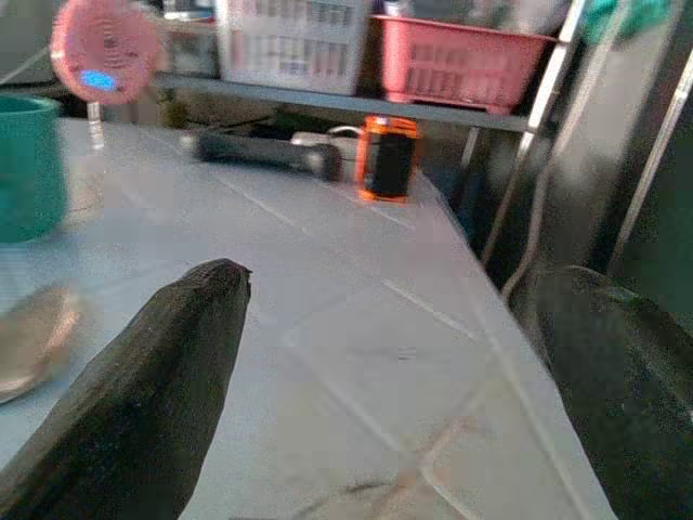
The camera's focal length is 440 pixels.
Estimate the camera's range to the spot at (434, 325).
11.9 inches

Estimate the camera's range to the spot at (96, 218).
14.9 inches

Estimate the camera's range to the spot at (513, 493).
7.5 inches

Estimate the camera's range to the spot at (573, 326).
3.4 inches

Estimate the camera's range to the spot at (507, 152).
33.6 inches

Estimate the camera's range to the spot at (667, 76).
21.7 inches

